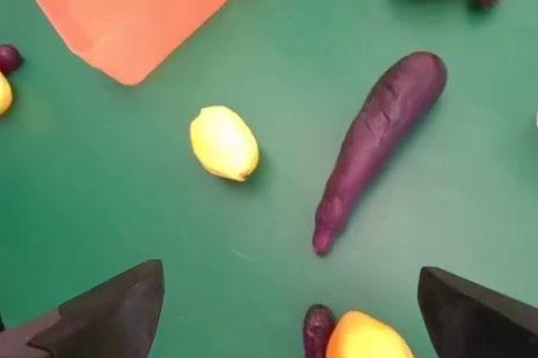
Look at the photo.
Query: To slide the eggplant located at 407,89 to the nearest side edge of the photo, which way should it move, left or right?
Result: Right
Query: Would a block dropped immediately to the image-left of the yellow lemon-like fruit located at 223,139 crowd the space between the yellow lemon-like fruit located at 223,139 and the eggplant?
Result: No
